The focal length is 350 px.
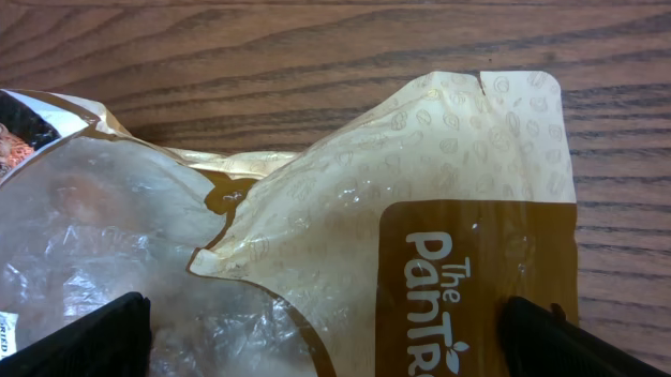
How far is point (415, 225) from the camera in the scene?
0.101 m

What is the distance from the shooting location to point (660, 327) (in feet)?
0.346

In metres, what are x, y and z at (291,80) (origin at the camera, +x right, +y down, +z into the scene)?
(-0.019, -0.045, 0.146)

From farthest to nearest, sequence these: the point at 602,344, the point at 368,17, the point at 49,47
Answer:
the point at 49,47 → the point at 368,17 → the point at 602,344

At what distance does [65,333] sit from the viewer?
6.9 cm

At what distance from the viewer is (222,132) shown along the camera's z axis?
0.491 feet

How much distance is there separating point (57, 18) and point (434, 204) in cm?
21.7

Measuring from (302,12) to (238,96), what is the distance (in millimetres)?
46

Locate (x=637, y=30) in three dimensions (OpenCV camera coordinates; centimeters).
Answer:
(10.5, -5.5, 12.0)

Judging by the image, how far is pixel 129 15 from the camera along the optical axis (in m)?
0.172

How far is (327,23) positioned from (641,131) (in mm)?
121

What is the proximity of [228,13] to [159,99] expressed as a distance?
0.051m

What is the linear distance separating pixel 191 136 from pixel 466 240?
12.0 centimetres

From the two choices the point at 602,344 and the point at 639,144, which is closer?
the point at 602,344

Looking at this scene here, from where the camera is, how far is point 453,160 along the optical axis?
10.5 centimetres

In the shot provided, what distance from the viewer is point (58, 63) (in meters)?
0.178

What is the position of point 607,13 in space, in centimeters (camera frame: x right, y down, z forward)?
(9.7, -6.3, 12.3)

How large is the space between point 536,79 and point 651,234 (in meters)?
0.062

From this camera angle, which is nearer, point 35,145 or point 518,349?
point 518,349

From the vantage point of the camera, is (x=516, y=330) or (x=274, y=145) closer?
(x=516, y=330)

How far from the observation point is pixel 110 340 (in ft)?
0.256

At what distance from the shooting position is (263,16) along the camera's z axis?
154 mm

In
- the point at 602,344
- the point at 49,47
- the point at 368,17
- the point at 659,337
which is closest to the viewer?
the point at 602,344
